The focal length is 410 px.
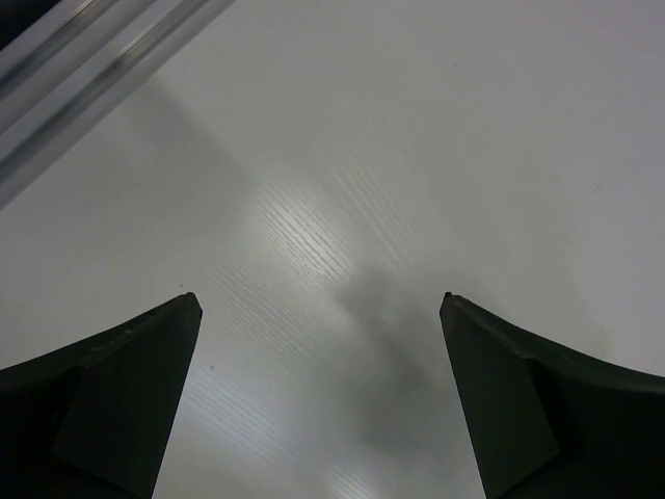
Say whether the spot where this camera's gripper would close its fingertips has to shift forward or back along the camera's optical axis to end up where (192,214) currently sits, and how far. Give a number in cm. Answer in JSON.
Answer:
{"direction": "forward", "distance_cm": 13.1}

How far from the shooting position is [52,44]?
23.6 centimetres

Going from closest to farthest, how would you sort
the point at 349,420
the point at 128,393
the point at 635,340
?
the point at 128,393 < the point at 349,420 < the point at 635,340

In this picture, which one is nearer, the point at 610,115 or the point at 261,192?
the point at 261,192

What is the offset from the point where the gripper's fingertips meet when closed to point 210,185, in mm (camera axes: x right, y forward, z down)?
(-80, 130, -63)

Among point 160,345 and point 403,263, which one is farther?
point 403,263

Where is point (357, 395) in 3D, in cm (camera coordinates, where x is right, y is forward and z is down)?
(1.9, 36.6, 13.1)

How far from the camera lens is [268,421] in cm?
34.0

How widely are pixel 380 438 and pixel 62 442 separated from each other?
35.6 centimetres

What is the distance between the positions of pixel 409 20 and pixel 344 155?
0.367ft

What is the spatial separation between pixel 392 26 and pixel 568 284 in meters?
0.319

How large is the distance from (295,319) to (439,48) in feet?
0.793

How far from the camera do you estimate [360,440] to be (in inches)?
14.93

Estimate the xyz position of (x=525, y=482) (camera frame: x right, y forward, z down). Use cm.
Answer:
(3.9, 8.3, 4.8)

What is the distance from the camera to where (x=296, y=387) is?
34.2 cm

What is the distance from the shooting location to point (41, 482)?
0.072 meters

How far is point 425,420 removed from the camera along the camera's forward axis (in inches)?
15.87

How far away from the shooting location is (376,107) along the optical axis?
30.9cm

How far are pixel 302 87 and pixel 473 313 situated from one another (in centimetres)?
22.5

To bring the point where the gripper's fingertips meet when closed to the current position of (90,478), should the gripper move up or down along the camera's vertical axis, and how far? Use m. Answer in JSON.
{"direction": "down", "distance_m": 0.029}

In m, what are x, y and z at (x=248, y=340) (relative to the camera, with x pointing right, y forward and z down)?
(-0.068, 0.316, 0.070)

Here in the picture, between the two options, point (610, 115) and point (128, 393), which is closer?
point (128, 393)

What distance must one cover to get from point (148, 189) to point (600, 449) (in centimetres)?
27.2

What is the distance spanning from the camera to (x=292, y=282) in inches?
12.51

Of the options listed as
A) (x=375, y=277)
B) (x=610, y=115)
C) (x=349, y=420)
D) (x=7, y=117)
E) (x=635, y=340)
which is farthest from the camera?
(x=635, y=340)

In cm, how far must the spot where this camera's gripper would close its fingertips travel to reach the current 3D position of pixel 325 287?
18.0

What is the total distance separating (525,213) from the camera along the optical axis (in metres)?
0.387
